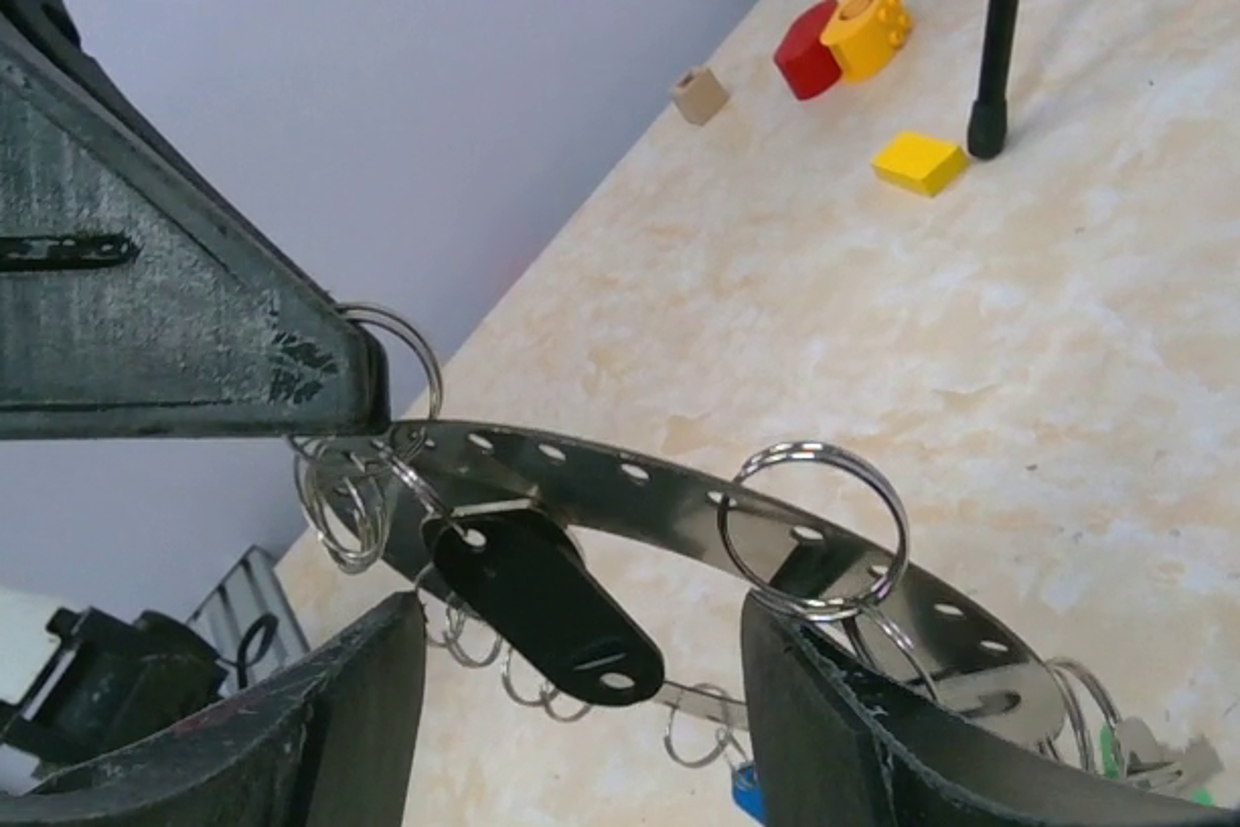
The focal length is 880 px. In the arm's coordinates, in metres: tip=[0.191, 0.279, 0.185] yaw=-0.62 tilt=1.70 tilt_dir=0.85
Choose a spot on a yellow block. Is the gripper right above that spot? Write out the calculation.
Yellow block: at (920, 161)
Spot straight below the gripper: (585, 613)
Gap right in the image ≈ 0.104 m
Gap up in the image ≈ 0.353 m
Image right, in the arm's axes = (cos(yaw), sin(yaw)) = (cos(-0.62), sin(-0.62)) = (0.814, -0.581)
Image up, in the arm's axes = (-sin(yaw), cos(yaw)) = (0.581, 0.814)
Move = gap right × image right + gap up × image up = 0.104 × (0.814, -0.581) + 0.353 × (0.581, 0.814) = (0.290, 0.227) m
Goal = tip + move = (0.191, 0.279) + (0.290, 0.227) = (0.481, 0.506) m
Distance to move = √(0.290² + 0.227²) = 0.368 m
Lined up (within 0.02 m)? 0.368 ≥ 0.02, so no
